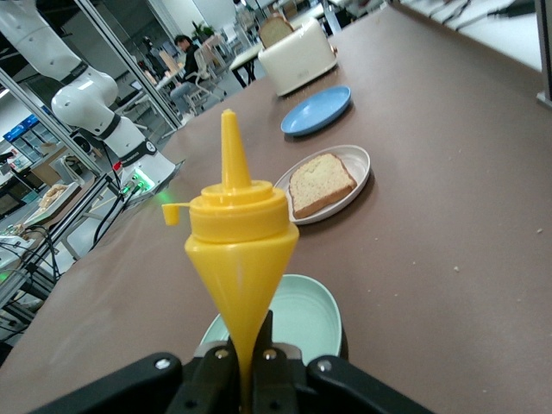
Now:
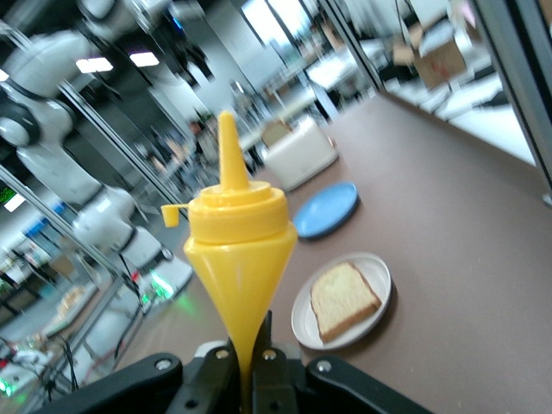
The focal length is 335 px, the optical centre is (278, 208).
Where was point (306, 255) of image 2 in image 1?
[291, 151]
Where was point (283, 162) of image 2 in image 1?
[279, 64]
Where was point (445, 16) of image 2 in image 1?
out of view
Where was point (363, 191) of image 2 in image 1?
[357, 95]
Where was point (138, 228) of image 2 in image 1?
[122, 117]
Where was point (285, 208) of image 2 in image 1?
moved
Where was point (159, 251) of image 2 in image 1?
[143, 143]
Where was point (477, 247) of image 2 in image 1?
[460, 140]
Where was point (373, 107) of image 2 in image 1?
[382, 18]
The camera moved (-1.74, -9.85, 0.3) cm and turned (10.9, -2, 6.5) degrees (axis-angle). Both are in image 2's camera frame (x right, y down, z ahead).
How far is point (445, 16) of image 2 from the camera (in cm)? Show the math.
Match in image 1: out of view, so can't triangulate
Depth by eye ≈ 110.7 cm
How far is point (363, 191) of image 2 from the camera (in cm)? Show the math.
Match in image 1: (357, 95)
Lens distortion: small
Without the rotation = (357, 95) rotated by (-10.9, 2, -6.5) degrees = (356, 153)
Shift in y = 153 - 191 = -38 px
Pixels from centre = 153 - 208 = -55 px
Depth = (focal length * move down - pixels from centre * move ahead) / shift = (335 * (-9.85) - (-55) * 0.3) / (-38) = (-3299.75 - (-16.5)) / (-38) = -3283.25 / (-38) = 86.4 cm
